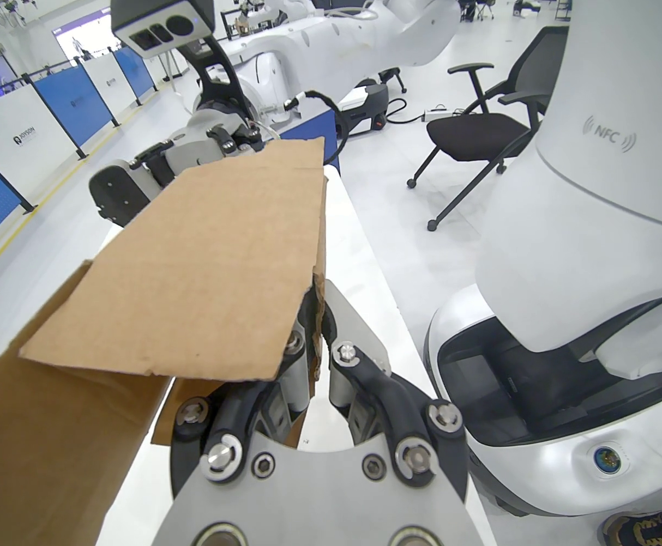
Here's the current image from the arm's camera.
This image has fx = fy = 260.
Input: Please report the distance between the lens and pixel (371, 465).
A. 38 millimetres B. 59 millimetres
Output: B. 59 millimetres
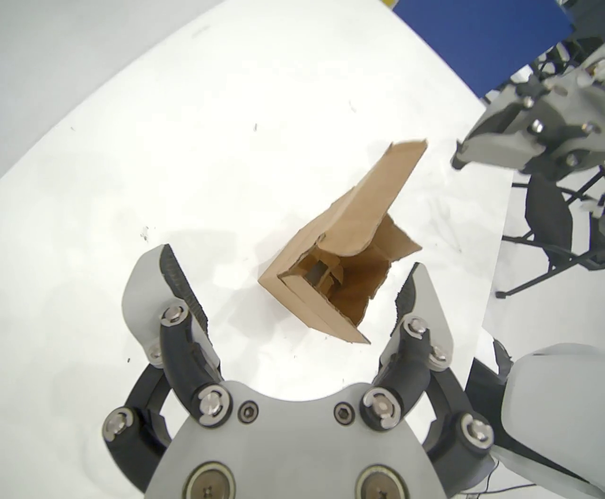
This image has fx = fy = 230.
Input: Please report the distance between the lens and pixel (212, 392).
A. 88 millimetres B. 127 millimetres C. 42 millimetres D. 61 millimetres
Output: D. 61 millimetres
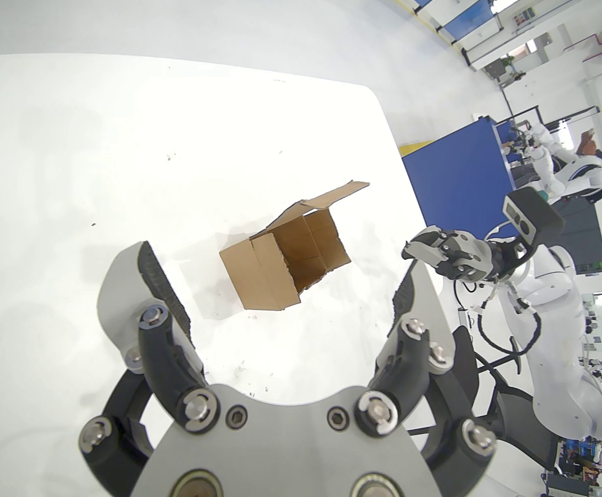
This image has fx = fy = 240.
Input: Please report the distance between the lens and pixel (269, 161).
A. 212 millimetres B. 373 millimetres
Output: B. 373 millimetres
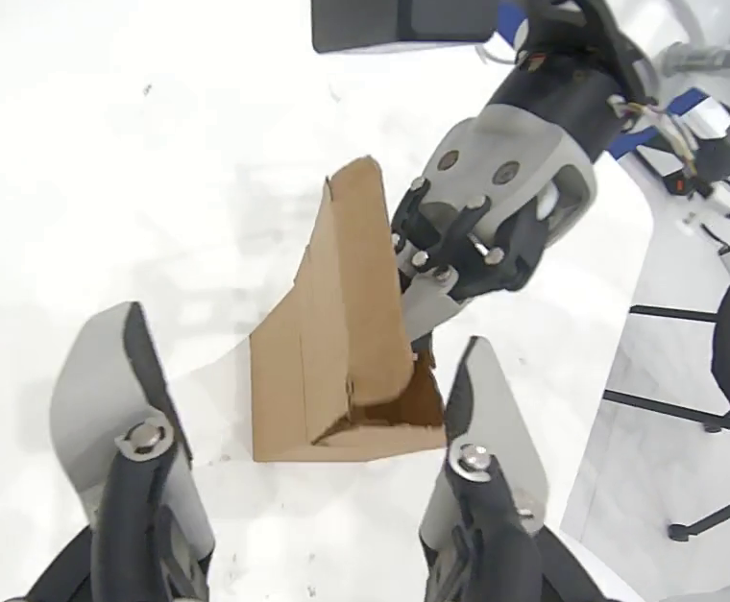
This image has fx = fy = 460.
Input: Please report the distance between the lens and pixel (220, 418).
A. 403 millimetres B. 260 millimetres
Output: B. 260 millimetres
